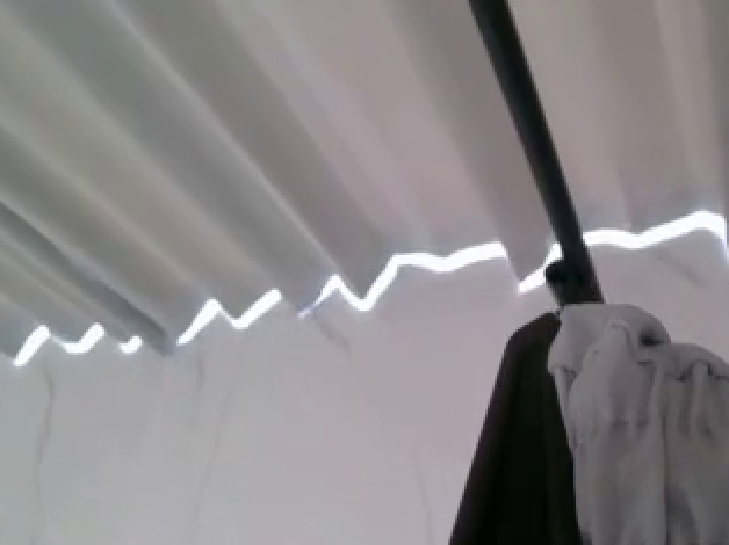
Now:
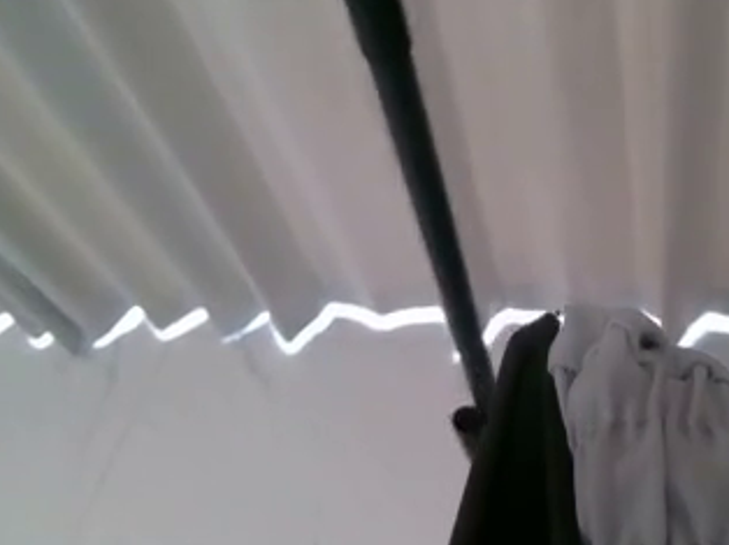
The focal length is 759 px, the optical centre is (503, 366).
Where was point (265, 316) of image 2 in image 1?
[335, 279]
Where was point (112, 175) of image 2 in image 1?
[170, 164]
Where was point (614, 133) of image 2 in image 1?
[646, 20]
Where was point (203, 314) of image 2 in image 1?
[275, 294]
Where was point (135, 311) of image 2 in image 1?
[211, 304]
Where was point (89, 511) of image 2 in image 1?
[205, 492]
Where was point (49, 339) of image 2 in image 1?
[138, 342]
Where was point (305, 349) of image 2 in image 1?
[377, 304]
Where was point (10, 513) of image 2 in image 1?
[134, 507]
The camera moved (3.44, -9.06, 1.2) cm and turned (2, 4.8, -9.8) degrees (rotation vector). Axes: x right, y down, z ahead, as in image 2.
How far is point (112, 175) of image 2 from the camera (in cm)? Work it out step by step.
Same point in image 1: (170, 164)
Lens distortion: small
Without the rotation = (170, 164) rotated by (-2, -4.8, 9.8) degrees = (134, 124)
Shift in y = 124 - 175 = -51 px
Pixels from centre = 124 - 366 = -242 px
Depth = (focal length × move down - pixels from centre × move ahead) / shift = (759 × (-9.06) - (-242) × 1.2) / (-51) = (-6876.54 - (-290.4)) / (-51) = -6586.14 / (-51) = 129.1 cm
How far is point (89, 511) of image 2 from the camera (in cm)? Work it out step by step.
Same point in image 1: (205, 492)
Lens distortion: small
Without the rotation = (205, 492) rotated by (-2, -4.8, 9.8) degrees = (107, 464)
Shift in y = 464 - 511 = -47 px
Pixels from centre = 464 - 366 = 98 px
Depth = (focal length × move down - pixels from centre × move ahead) / shift = (759 × (-9.06) - 98 × 1.2) / (-47) = (-6876.54 - 117.6) / (-47) = -6994.14 / (-47) = 148.8 cm
